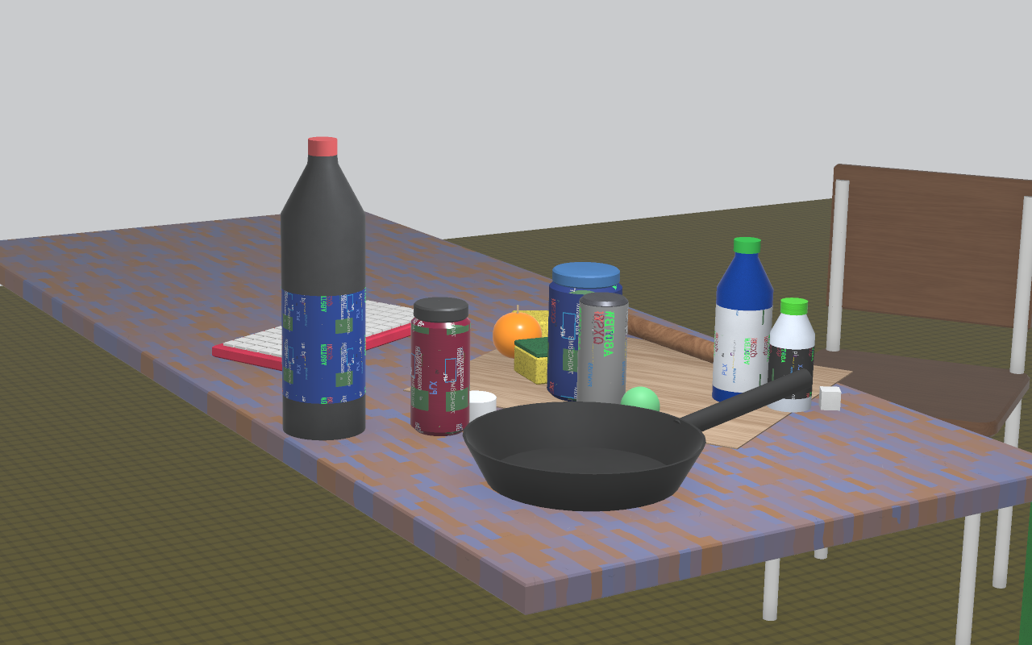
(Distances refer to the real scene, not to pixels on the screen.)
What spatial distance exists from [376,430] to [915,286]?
7.120 feet

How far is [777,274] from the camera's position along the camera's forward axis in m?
6.970

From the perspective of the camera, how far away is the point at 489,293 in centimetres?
273.9

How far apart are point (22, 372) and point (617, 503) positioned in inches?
156.28

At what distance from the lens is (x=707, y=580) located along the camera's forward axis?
13.489 feet

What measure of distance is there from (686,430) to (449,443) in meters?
0.253

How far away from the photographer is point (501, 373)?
2335mm

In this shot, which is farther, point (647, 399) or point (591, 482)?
point (647, 399)

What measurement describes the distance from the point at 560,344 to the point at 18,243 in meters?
1.142

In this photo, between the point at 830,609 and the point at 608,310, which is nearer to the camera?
the point at 608,310

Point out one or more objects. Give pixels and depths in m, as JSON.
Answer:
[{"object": "pan", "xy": [602, 448], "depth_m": 2.051}, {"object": "bottle", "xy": [322, 301], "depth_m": 2.038}]

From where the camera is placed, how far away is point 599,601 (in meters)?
3.989

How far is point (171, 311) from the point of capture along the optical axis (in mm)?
2607

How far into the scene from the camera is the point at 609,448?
6.729ft

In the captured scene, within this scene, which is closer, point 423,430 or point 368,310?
point 423,430

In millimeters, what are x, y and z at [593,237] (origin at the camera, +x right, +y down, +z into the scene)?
(296, -323, 7543)

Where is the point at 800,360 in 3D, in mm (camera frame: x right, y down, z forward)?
(313, 42, 2188)

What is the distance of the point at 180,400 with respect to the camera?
17.461ft
